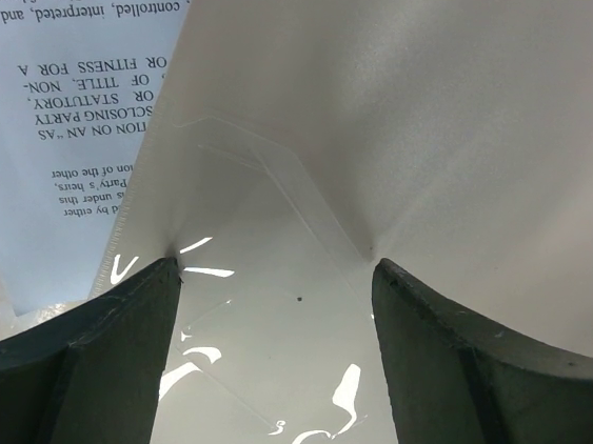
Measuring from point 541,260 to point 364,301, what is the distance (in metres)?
0.067

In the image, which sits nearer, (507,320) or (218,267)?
(218,267)

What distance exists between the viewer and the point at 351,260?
0.158 m

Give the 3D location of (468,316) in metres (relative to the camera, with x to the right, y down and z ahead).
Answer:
(0.036, 0.020, 0.098)

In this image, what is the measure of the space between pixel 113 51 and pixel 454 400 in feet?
0.358

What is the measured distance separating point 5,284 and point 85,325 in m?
0.077

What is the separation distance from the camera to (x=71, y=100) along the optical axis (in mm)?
116

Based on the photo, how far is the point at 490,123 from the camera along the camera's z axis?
5.47 inches

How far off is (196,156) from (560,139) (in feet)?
0.370

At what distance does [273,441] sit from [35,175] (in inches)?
6.12

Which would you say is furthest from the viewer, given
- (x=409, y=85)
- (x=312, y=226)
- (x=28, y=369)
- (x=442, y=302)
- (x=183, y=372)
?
(x=183, y=372)

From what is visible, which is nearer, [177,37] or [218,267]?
[177,37]

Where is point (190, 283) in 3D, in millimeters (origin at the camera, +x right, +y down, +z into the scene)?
(-36, 21, 154)

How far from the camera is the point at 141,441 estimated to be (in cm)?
11.2

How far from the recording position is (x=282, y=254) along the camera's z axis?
0.501 feet

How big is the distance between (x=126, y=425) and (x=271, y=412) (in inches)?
4.24

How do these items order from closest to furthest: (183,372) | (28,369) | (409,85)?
(28,369) → (409,85) → (183,372)

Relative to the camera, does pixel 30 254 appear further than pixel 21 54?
Yes

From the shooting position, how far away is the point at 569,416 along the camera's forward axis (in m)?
0.052

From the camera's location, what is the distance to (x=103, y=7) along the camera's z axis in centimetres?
10.6

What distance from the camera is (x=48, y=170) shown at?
12.5 cm

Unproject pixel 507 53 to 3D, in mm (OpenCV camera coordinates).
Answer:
(58, -47, 128)

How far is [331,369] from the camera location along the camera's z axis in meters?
0.188
